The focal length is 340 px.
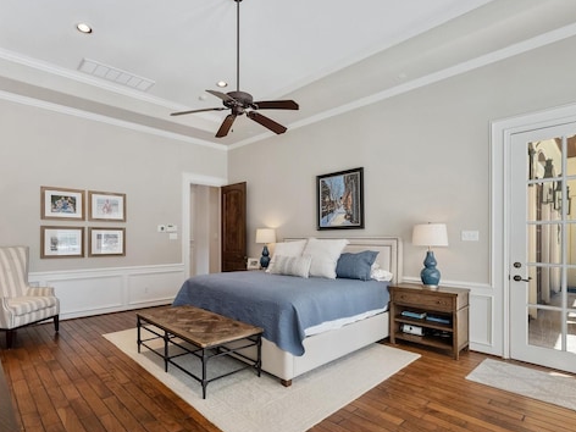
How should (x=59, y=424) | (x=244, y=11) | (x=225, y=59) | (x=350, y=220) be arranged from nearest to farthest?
(x=59, y=424), (x=244, y=11), (x=225, y=59), (x=350, y=220)

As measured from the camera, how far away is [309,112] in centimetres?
516

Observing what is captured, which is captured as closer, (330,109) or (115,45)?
(115,45)

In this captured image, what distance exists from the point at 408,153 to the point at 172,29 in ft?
9.70

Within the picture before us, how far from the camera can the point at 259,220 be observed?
6.17 metres

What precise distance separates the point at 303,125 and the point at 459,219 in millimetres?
2682

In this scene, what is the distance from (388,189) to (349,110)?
127cm

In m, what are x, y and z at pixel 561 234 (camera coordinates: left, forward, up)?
(-2.47, 3.38, -0.18)

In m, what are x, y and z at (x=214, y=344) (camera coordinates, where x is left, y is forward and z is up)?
(0.56, 2.48, -0.97)

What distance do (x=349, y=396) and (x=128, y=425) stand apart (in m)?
1.62

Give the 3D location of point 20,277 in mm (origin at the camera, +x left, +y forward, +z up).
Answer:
(3316, 3865, -761)

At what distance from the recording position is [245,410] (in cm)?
235

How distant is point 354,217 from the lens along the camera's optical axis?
4793 mm

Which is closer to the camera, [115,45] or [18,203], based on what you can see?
[115,45]

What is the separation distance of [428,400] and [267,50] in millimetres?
3578

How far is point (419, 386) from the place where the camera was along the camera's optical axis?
2885mm

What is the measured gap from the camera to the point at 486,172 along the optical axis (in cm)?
376

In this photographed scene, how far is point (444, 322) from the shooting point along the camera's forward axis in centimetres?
368

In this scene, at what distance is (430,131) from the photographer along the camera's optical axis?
418 cm

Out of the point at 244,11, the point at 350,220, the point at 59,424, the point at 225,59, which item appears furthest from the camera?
the point at 350,220

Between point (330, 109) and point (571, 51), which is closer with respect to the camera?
point (571, 51)

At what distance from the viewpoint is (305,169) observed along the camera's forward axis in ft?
17.9

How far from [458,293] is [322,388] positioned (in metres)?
1.73
